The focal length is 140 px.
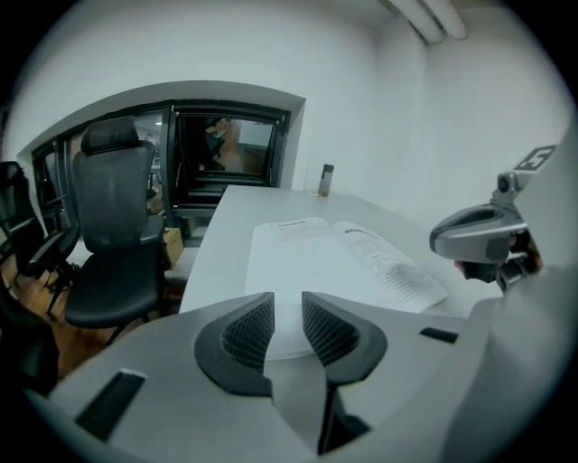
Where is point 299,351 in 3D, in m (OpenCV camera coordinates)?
(0.011, 0.126, 0.114)

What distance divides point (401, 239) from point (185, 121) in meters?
1.550

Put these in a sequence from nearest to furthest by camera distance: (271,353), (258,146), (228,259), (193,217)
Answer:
(271,353), (228,259), (193,217), (258,146)

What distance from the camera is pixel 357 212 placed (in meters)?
0.571

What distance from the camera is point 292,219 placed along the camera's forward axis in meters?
0.387

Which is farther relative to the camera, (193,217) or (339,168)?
(193,217)

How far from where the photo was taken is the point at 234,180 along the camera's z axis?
1.496 metres

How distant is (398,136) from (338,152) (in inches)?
17.89

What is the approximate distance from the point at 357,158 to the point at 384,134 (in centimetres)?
28.5

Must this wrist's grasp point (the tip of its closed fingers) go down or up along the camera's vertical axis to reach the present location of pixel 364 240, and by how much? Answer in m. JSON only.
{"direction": "up", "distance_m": 0.028}

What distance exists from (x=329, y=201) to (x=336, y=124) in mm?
606

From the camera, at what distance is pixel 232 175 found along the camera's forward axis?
1532mm

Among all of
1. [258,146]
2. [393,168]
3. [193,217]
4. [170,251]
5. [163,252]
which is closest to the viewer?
[163,252]

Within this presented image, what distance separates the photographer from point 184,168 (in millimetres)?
987

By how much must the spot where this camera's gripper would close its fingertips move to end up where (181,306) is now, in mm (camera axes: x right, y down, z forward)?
(-124, 29, 4)

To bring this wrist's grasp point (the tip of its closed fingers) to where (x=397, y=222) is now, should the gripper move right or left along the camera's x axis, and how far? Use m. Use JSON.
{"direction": "right", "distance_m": 0.515}

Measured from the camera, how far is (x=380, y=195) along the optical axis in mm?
879

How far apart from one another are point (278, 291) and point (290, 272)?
0.038m

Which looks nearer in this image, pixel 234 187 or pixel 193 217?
pixel 234 187

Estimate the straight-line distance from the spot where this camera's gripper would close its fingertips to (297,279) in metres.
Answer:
0.072

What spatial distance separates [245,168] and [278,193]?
3.887ft

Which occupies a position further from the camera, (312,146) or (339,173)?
(339,173)

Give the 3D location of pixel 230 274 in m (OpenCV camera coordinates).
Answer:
(-0.079, 0.061, 0.172)

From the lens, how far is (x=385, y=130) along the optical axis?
75.4cm

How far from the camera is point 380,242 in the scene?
0.971 feet

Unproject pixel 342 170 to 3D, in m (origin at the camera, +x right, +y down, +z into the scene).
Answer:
(0.412, -0.457, 0.960)

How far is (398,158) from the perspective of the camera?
71.1cm
